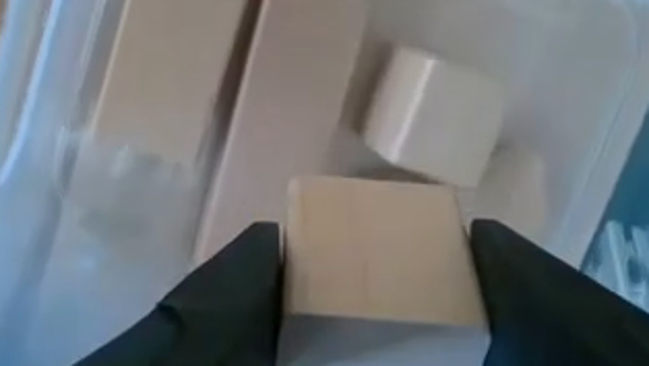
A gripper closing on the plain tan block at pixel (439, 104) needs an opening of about 3.7 cm.
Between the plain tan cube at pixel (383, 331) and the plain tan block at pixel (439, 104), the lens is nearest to the plain tan cube.
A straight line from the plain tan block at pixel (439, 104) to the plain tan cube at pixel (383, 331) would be 10.0 cm long.
